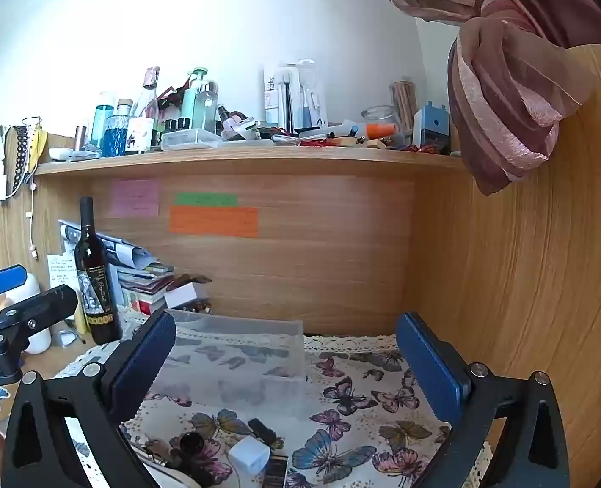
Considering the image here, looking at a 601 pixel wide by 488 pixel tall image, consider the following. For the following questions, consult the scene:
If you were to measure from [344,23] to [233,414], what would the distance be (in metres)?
0.803

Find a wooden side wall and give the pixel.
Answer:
[525,300]

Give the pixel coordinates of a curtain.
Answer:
[512,101]

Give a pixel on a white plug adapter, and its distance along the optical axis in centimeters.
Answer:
[250, 456], 19.5 centimeters

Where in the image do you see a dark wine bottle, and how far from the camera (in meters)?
(95, 283), 0.367 meters

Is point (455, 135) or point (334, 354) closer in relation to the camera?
point (455, 135)

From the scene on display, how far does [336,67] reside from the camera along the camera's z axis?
1.572 feet

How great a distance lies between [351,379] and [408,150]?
35.5cm

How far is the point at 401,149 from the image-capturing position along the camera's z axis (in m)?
0.301

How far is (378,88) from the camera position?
1.589 ft

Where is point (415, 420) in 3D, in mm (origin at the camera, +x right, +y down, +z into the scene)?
(165, 245, 277)

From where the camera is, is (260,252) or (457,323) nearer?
(457,323)

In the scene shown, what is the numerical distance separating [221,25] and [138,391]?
0.726m

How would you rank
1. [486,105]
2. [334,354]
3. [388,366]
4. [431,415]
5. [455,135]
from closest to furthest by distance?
[486,105] < [431,415] < [455,135] < [388,366] < [334,354]

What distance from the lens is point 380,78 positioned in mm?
479

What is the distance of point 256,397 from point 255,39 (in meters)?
0.706

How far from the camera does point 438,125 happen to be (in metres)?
0.333

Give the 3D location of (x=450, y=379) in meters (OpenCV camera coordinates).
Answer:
(0.046, 0.041, 0.061)

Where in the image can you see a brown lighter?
[273,480]

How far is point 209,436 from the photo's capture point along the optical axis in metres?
0.245

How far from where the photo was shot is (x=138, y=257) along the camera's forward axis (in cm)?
50.4

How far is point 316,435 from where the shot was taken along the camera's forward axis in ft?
0.872
